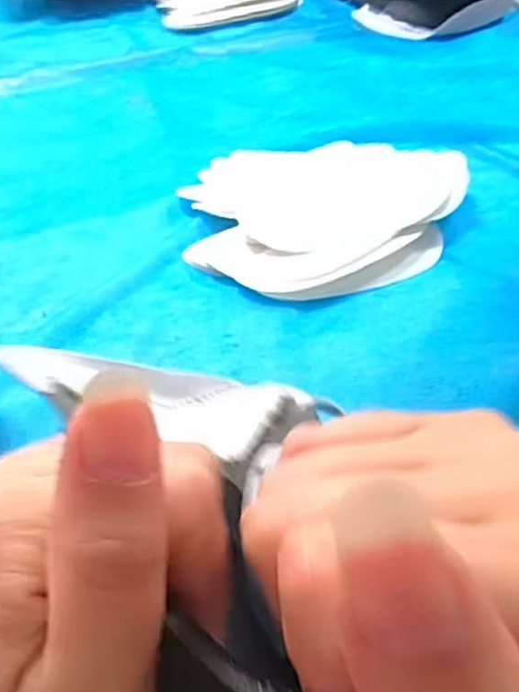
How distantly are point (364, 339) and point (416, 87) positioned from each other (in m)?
0.38

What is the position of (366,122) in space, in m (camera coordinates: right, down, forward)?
(0.097, -0.205, 0.717)

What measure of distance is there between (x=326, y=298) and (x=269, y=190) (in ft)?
0.40

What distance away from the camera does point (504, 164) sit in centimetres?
67.2

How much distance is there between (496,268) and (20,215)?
40.2 cm

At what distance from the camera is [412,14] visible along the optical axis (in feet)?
2.87

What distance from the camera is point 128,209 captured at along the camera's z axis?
62.1 centimetres

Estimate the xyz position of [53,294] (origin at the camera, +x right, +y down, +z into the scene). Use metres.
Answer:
(-0.164, -0.039, 0.540)

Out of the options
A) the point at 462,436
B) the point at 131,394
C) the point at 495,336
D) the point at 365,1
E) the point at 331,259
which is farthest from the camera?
the point at 365,1

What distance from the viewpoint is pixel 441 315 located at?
1.655ft

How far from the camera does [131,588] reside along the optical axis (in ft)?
0.34

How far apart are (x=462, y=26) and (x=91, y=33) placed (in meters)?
0.43

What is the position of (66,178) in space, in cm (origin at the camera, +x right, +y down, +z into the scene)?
(-18.3, -15.3, 66.0)

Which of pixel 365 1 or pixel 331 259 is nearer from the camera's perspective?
pixel 331 259

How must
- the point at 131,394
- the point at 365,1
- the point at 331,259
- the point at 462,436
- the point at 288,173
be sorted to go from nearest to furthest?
the point at 131,394 < the point at 462,436 < the point at 331,259 < the point at 288,173 < the point at 365,1

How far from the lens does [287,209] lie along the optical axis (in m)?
0.58

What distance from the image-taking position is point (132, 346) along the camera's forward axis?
1.619 feet

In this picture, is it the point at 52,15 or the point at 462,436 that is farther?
the point at 52,15

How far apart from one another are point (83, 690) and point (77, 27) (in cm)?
92.8

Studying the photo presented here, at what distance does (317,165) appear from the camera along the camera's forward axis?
2.093ft

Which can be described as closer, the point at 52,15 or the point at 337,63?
the point at 337,63

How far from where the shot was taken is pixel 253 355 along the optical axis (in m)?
0.49

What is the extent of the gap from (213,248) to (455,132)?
0.28 m
